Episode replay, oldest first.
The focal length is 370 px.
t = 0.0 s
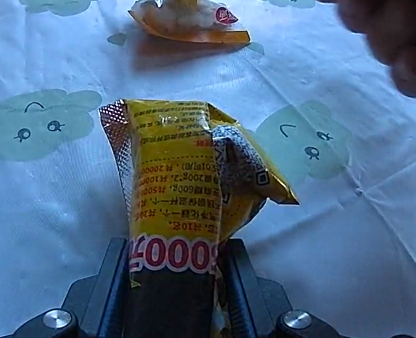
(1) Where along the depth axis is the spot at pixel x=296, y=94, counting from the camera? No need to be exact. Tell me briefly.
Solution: Maybe 20 centimeters.
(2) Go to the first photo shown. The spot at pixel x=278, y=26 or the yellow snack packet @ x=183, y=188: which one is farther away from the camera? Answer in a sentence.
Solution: The spot at pixel x=278, y=26 is the more distant one.
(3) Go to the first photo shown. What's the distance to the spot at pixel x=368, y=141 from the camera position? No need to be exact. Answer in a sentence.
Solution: Its depth is about 18 centimeters.
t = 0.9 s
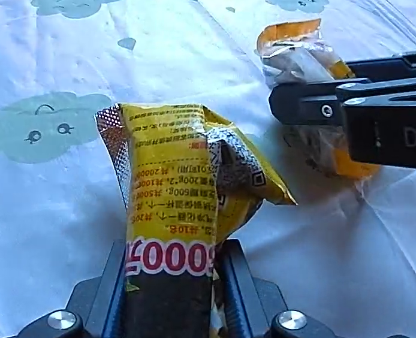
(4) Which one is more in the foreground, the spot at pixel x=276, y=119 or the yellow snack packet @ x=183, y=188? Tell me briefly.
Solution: the yellow snack packet @ x=183, y=188
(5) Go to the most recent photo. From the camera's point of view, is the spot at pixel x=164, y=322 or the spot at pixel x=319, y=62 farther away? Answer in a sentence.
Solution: The more distant is the spot at pixel x=319, y=62.
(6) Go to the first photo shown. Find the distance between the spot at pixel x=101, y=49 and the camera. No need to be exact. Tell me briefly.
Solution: 20 centimeters, roughly.
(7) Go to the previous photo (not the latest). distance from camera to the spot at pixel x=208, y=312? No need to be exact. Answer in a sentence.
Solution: That's 9 centimeters.
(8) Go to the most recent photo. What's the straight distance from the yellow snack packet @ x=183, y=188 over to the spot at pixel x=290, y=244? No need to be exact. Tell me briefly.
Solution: Close to 6 centimeters.
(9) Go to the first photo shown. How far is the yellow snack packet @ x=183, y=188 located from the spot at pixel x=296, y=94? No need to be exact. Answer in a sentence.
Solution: I get 12 centimeters.
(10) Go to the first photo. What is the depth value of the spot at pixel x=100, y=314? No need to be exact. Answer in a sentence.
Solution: It's roughly 8 centimeters from the lens.
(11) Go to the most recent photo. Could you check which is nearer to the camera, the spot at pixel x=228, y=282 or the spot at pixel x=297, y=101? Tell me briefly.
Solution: The spot at pixel x=228, y=282, by the look of it.
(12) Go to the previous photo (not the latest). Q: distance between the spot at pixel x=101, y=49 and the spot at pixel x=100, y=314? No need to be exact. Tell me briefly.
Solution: Close to 16 centimeters.
